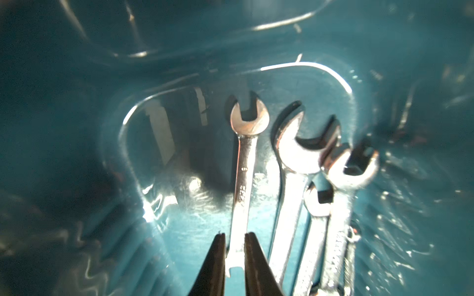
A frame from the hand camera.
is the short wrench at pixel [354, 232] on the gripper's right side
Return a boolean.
True
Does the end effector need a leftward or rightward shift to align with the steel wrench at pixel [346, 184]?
Right
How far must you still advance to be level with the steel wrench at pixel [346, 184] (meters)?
0.012 m
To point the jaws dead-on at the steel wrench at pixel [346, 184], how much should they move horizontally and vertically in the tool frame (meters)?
0.062 m to the right, then 0.028 m up
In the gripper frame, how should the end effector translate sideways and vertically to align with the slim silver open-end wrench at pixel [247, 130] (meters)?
0.006 m to the right, then 0.055 m up
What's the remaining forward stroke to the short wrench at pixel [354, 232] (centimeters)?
1.3 cm
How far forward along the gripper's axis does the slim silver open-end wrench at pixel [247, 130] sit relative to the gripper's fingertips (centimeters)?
2.1 cm
